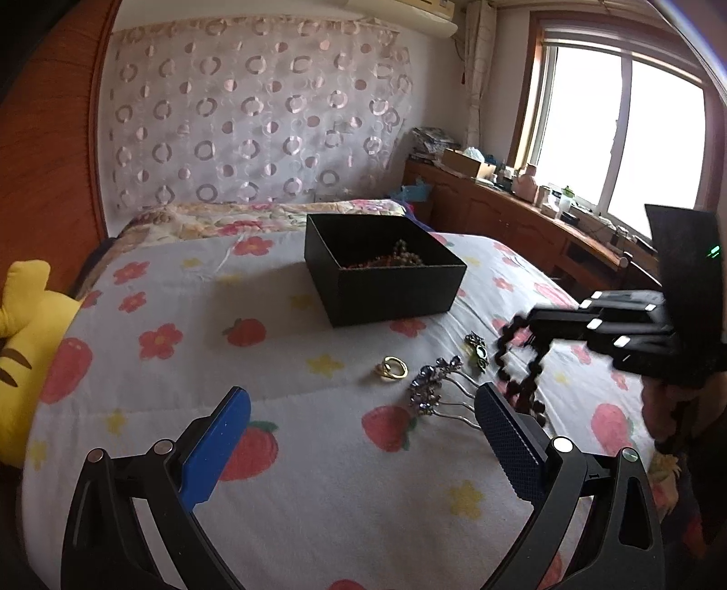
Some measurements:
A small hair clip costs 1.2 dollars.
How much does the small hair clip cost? 1.2 dollars
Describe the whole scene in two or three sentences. A bedroom is seen from behind a gripper, with jewellery and an open box laid out on a patterned cloth. Another black gripper on the right holds a dark string of beads. A bright window with a cluttered cabinet below it is in the background.
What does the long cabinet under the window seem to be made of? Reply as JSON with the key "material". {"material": "wood"}
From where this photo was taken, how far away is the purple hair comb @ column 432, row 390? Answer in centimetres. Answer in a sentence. The estimated depth of the purple hair comb @ column 432, row 390 from the camera is 18.4 cm.
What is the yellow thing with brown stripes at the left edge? It is a plush toy.
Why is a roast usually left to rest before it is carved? Resting helps the meat keep its juices when it is cut.
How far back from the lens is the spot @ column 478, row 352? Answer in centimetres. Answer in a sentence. The camera depth at the spot @ column 478, row 352 is 23.2 cm.
